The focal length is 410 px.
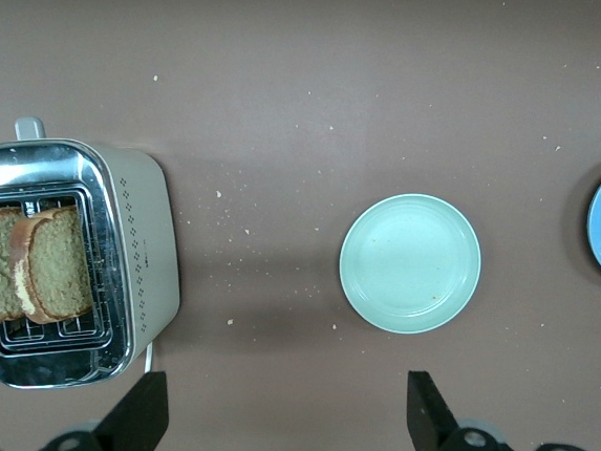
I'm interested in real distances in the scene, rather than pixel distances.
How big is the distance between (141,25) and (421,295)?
1.759ft

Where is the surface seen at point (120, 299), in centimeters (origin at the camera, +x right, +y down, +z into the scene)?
(-17.8, 7.3, 40.7)

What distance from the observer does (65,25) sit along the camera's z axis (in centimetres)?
54.8

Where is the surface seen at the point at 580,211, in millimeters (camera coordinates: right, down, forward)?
(407, -21, 572)

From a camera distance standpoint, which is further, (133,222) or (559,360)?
(559,360)

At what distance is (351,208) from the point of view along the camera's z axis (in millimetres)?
574

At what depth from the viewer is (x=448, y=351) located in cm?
59.7

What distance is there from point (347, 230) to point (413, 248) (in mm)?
98

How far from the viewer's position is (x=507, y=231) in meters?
0.576

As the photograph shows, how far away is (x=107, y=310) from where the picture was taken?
0.406 m

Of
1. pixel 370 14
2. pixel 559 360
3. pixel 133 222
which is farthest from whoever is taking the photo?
pixel 559 360

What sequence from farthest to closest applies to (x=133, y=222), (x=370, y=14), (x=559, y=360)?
(x=559, y=360), (x=370, y=14), (x=133, y=222)

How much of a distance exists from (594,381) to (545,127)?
15.50 inches

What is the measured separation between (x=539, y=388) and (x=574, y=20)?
21.09 inches

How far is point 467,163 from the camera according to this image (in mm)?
566

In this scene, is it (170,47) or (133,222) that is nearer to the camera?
(133,222)

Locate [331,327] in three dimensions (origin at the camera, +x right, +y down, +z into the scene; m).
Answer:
(0.046, 0.150, 0.594)

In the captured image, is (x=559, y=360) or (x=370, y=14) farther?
(x=559, y=360)

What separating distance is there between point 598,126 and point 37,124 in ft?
2.343

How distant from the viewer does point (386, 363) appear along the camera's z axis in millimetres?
600

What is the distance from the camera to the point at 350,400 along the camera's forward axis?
0.607 meters

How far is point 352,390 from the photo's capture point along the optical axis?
0.605 metres

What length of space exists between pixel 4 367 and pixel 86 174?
0.211 meters
